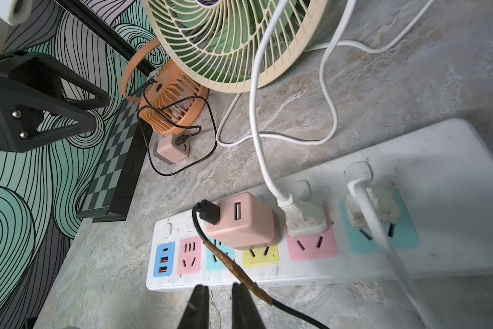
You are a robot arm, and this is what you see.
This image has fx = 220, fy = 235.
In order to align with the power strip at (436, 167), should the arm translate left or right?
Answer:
Easy: right.
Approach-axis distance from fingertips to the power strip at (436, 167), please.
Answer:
About 59 mm along the axis.
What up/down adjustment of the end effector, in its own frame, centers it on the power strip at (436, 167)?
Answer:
Move the gripper 30 mm up.
